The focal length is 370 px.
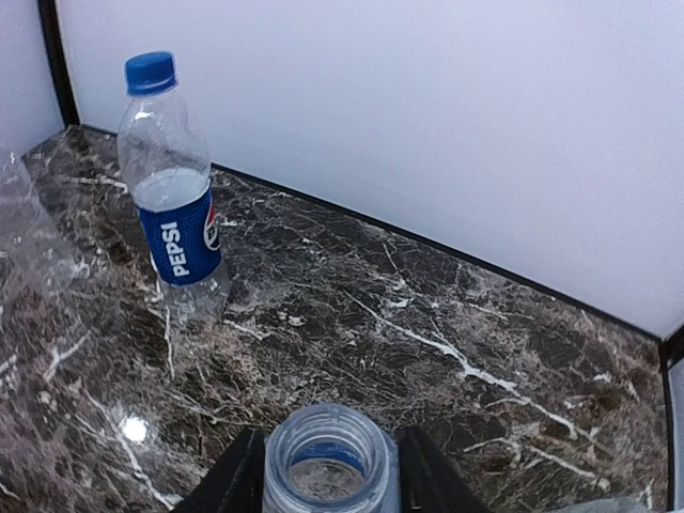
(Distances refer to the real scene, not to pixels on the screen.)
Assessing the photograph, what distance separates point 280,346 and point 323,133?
26.5 centimetres

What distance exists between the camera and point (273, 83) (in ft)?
1.37

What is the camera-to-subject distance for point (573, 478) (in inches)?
9.46

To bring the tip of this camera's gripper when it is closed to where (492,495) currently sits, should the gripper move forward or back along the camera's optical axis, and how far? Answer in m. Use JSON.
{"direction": "back", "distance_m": 0.037}

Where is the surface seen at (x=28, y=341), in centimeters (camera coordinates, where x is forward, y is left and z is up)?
(27.9, 31.2, -8.6)

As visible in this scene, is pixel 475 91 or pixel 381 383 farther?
pixel 475 91

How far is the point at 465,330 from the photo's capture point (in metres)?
0.35

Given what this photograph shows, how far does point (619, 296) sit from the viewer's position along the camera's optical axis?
38.2cm

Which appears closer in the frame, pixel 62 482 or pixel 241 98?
pixel 62 482

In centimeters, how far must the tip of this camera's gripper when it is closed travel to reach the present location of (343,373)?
22.1

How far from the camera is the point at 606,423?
27.7 cm

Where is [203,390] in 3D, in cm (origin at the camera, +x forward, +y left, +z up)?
(28.2, 10.8, -11.2)

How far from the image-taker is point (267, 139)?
480 mm

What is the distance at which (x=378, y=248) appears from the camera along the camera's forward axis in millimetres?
422

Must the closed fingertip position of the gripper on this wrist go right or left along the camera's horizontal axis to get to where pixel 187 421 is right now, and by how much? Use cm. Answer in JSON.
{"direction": "left", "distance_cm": 11.7}

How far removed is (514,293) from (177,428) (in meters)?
0.38

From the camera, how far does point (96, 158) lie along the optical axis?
1.687ft

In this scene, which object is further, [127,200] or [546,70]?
[127,200]

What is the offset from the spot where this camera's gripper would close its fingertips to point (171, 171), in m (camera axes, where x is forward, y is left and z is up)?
(0.114, 0.100, 0.105)

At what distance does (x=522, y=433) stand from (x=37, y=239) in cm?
59.7

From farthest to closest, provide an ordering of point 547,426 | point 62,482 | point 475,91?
point 475,91 > point 547,426 > point 62,482

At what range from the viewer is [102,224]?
406mm

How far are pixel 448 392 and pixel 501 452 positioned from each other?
7.5cm

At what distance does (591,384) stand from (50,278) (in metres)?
0.62

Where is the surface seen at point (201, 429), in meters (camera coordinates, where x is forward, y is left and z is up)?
(0.258, 0.104, -0.137)

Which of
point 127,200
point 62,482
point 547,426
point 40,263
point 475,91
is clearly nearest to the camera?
point 62,482

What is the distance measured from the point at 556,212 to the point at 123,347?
477 millimetres
